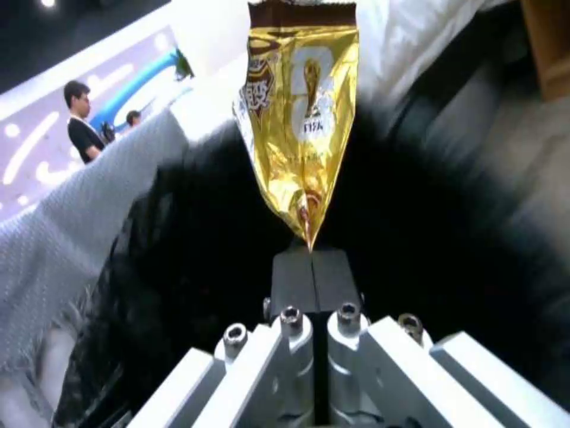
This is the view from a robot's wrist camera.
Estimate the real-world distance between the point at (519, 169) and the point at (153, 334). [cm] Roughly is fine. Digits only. 95
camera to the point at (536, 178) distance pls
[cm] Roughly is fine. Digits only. 73
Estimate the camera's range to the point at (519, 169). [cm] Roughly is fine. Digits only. 79
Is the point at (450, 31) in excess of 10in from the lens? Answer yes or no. Yes
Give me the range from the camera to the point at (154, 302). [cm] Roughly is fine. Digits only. 21
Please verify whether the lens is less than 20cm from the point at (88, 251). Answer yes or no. No
